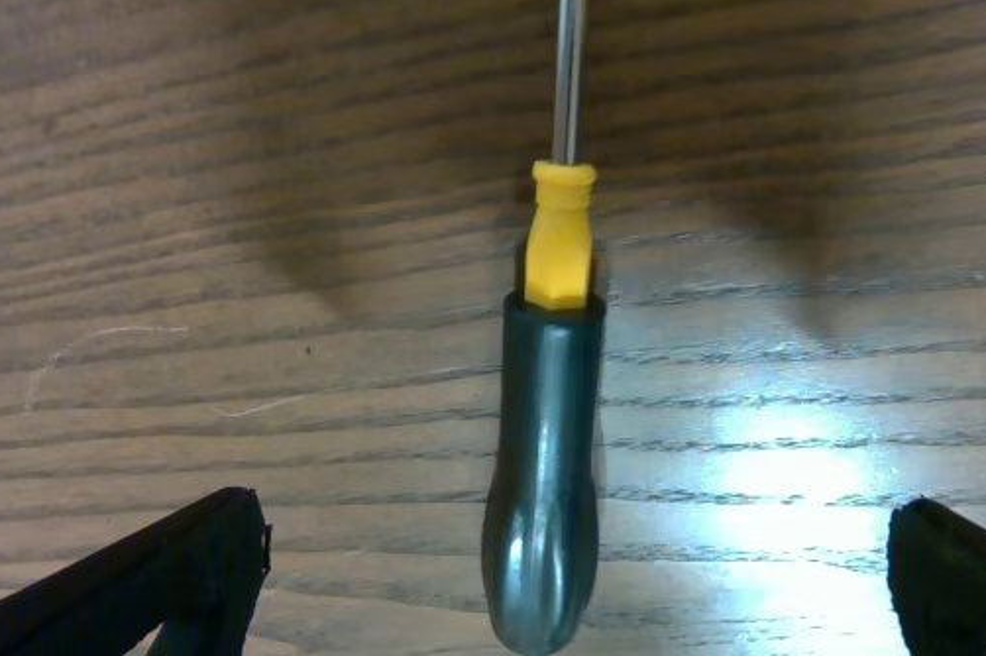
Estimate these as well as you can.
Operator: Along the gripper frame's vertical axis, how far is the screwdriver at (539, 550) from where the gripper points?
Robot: down by 0.9 inches
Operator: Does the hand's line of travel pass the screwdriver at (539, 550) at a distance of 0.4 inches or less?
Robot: no
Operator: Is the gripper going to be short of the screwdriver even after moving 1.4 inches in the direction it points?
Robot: no
